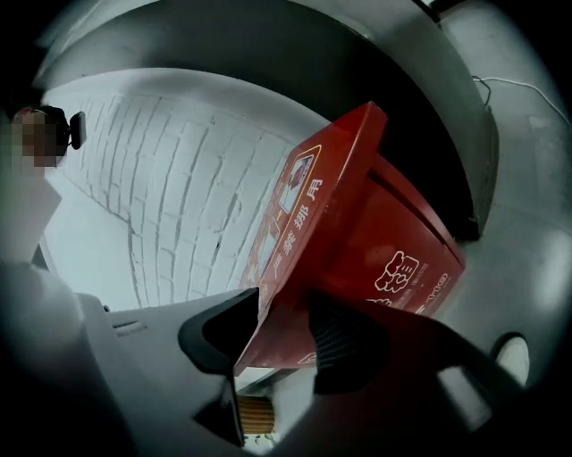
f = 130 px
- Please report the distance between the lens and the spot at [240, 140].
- The estimated depth of the spot at [240, 140] from the camera is 259 mm.
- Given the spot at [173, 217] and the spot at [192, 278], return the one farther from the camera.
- Of the spot at [173, 217] and the spot at [192, 278], the camera is farther from the spot at [192, 278].
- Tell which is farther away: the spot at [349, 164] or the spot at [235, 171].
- Of the pair the spot at [349, 164] and the spot at [235, 171], the one farther out is the spot at [235, 171].
